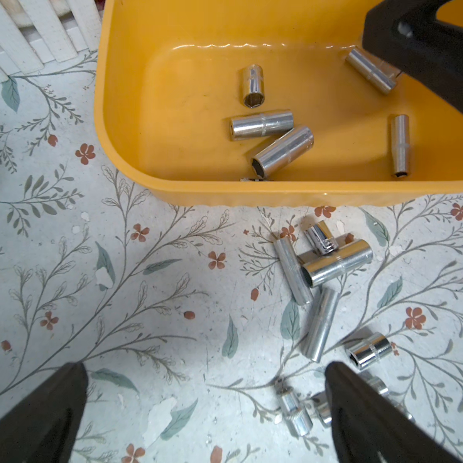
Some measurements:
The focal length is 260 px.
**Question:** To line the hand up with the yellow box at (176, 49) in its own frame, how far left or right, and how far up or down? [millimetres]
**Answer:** left: 32 millimetres; up: 117 millimetres

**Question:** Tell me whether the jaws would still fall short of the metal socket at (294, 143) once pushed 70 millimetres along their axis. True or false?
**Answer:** true

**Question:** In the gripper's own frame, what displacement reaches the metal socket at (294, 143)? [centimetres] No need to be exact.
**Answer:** right: 6 centimetres; up: 5 centimetres; forward: 14 centimetres

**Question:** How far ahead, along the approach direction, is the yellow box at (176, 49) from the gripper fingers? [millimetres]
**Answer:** 209 millimetres

